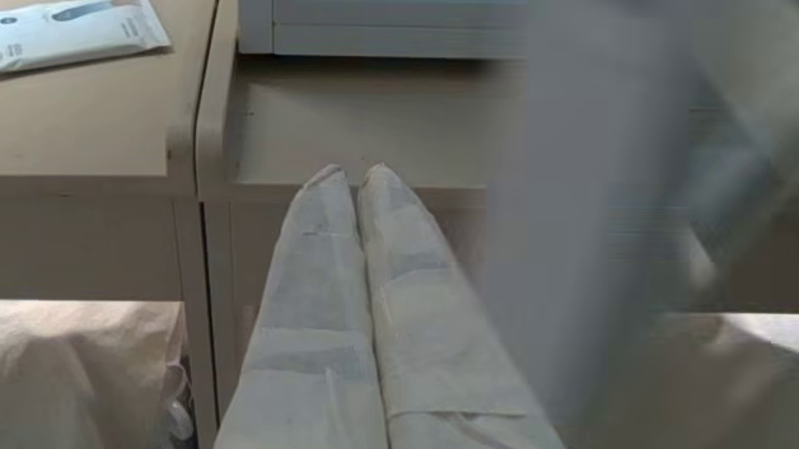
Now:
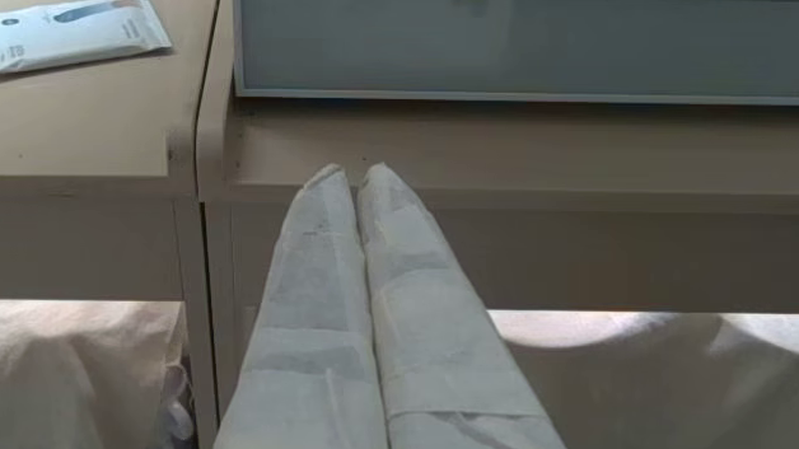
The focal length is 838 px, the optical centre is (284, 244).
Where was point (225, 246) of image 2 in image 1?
[225, 246]
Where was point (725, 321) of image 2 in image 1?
[726, 320]
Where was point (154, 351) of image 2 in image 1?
[153, 351]
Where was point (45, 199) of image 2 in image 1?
[44, 198]
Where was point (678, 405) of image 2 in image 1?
[679, 404]
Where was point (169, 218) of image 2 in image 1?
[168, 217]
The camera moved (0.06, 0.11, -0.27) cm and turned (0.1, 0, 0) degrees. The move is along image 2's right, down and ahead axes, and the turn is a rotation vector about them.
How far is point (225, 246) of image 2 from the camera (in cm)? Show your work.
In image 1: (225, 246)
Lens distortion: small
Corrected for the turn = (225, 246) rotated by (-0.1, 0, 0) degrees = (225, 247)
Parallax in y = 247 - 246 = 1 px, too small to triangulate
Depth by eye ≈ 49.2 cm
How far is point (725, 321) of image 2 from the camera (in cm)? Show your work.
In image 1: (726, 320)
Lens distortion: small
Corrected for the turn = (726, 320) rotated by (-0.1, 0, 0) degrees = (726, 321)
Parallax in x = 726 - 725 = 1 px, too small to triangulate
Depth by eye ≈ 71.3 cm
